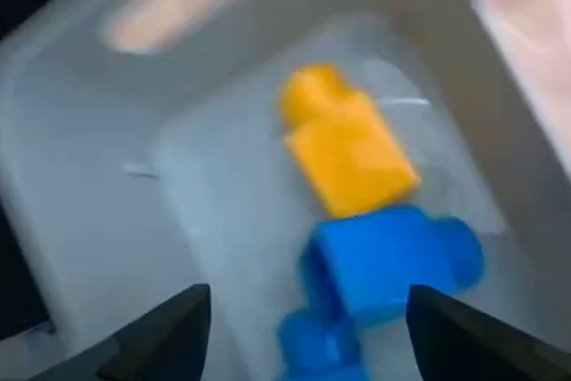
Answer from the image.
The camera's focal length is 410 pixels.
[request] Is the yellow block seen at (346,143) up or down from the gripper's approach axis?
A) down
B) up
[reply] B
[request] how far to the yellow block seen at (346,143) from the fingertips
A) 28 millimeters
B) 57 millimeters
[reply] B
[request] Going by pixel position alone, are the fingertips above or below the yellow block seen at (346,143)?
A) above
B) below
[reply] B
